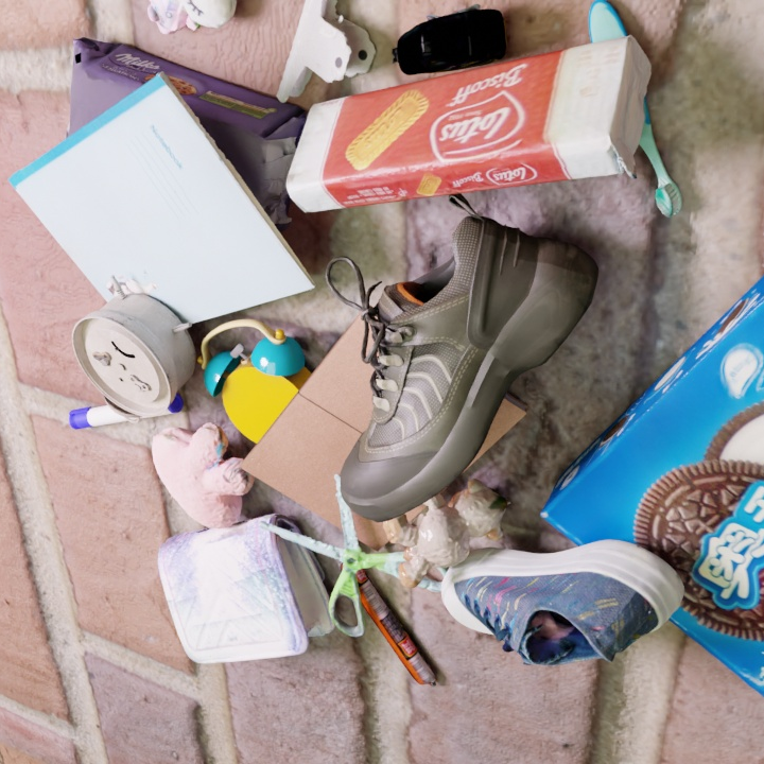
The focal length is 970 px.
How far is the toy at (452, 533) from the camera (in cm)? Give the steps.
Edges: (402, 551), (506, 504)
Physical span across the view ≈ 8.9 cm
Apparent span = √((506 - 402)² + (551 - 504)²) = 114 px
Distance = focal length × physical span / apparent span = 970 × 8.9 / 114 = 75.7 cm
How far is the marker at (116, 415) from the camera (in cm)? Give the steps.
Edges: (68, 420), (183, 404)
Physical span across the view ≈ 11.2 cm
Apparent span = √((183 - 68)² + (420 - 404)²) = 116 px
Distance = focal length × physical span / apparent span = 970 × 11.2 / 116 = 93.7 cm
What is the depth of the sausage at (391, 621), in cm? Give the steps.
Edges: (356, 576), (433, 685)
Physical span across the view ≈ 12.0 cm
Apparent span = √((433 - 356)² + (685 - 576)²) = 133 px
Distance = focal length × physical span / apparent span = 970 × 12.0 / 133 = 87.5 cm
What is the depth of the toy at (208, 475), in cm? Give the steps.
Edges: (169, 427), (234, 525)
Physical span across the view ≈ 10.6 cm
Apparent span = √((234 - 169)² + (525 - 427)²) = 118 px
Distance = focal length × physical span / apparent span = 970 × 10.6 / 118 = 87.1 cm
